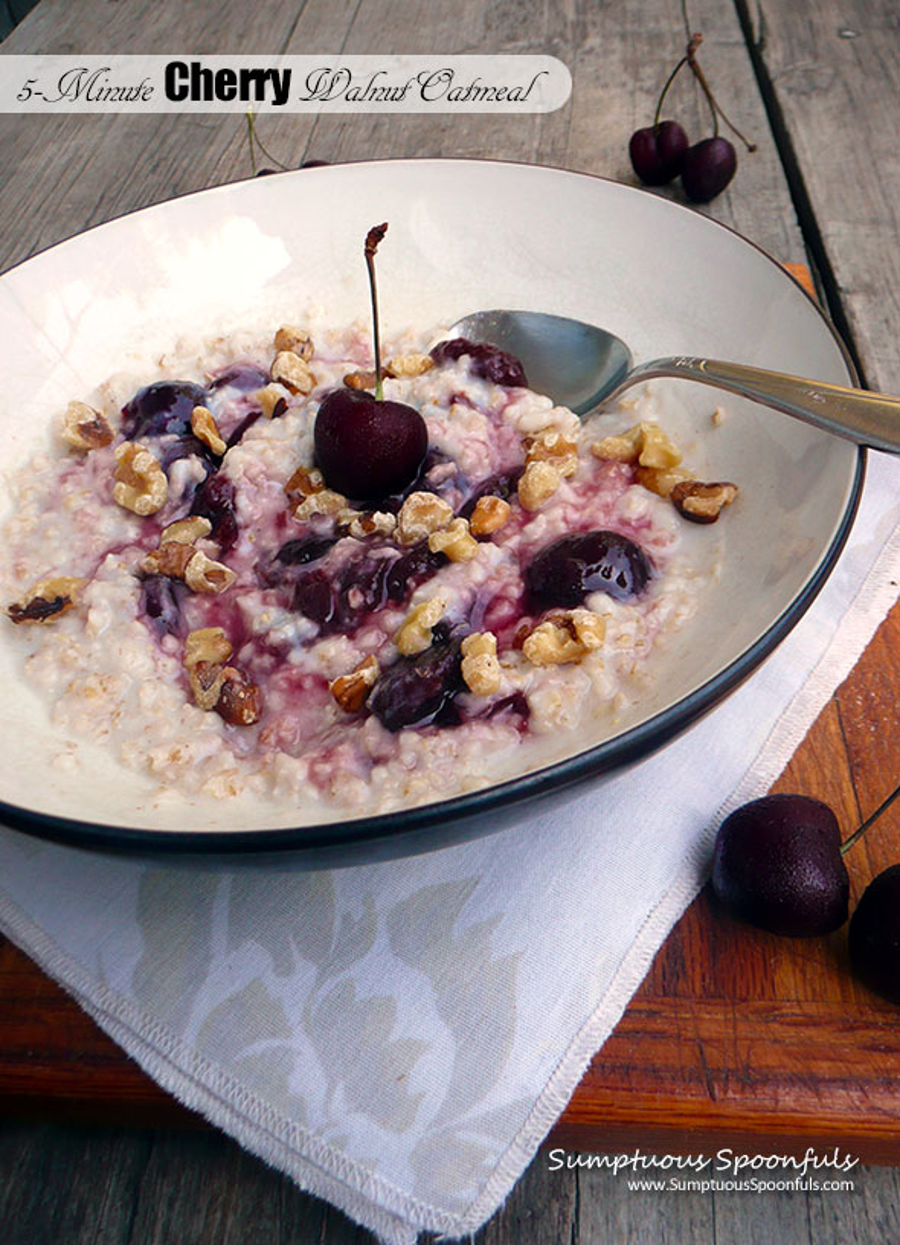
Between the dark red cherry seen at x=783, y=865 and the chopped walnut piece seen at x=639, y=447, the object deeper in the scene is the chopped walnut piece.
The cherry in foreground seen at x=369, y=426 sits 338 millimetres from the camera.
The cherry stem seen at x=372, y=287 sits 340 millimetres from the camera.
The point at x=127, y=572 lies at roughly 337 millimetres from the camera.
